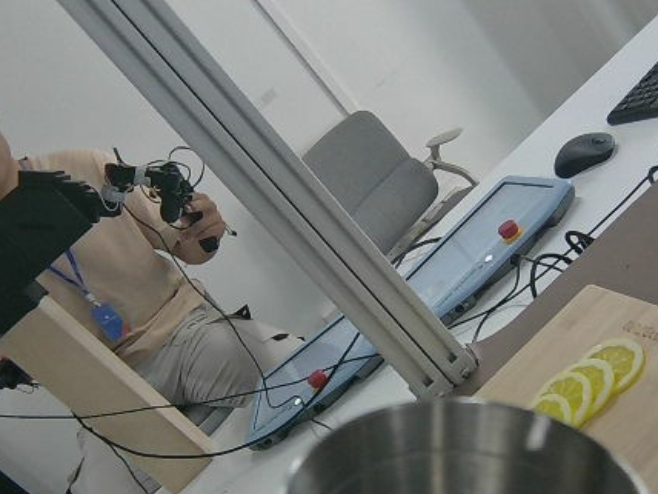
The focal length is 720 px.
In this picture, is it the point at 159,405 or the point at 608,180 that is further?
the point at 159,405

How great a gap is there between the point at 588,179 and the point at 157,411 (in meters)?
0.809

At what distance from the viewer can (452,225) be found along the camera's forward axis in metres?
1.275

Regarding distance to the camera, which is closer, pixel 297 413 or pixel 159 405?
pixel 297 413

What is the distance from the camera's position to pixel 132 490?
1.490 metres

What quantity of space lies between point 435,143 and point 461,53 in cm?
46.8

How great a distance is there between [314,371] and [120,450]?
1.195 ft

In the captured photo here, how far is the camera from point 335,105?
8.579 feet

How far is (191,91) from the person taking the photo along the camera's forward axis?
58.1cm

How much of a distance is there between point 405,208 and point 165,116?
1.912 m

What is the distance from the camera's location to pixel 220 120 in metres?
0.587

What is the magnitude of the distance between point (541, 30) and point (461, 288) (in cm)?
207.5

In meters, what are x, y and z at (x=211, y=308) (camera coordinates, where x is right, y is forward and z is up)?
(-0.284, 1.759, -0.151)

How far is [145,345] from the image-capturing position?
5.453 ft

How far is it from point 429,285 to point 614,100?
502mm

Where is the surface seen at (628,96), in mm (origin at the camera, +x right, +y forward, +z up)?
(502, 1187, 254)

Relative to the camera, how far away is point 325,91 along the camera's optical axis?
2.599 m

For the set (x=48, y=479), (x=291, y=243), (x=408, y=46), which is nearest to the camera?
(x=291, y=243)

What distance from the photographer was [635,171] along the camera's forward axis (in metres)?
0.993

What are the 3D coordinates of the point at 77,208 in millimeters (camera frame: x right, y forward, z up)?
(-398, 1179, 59)

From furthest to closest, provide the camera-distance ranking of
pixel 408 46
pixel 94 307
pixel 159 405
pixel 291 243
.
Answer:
pixel 408 46 > pixel 94 307 > pixel 159 405 > pixel 291 243

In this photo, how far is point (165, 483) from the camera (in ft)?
4.111
